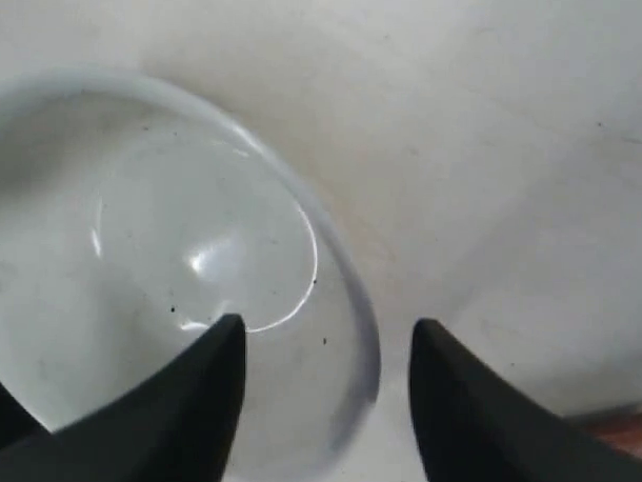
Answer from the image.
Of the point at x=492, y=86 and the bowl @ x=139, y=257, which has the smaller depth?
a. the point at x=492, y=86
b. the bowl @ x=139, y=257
a

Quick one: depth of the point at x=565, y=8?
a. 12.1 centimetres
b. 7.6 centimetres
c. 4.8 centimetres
a

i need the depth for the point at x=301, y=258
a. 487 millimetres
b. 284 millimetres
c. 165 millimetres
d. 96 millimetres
c

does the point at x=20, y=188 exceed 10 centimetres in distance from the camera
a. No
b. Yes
b

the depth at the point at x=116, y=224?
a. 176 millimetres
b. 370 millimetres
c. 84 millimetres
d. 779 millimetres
a

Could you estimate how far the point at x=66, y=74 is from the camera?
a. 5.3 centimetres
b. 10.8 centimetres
b

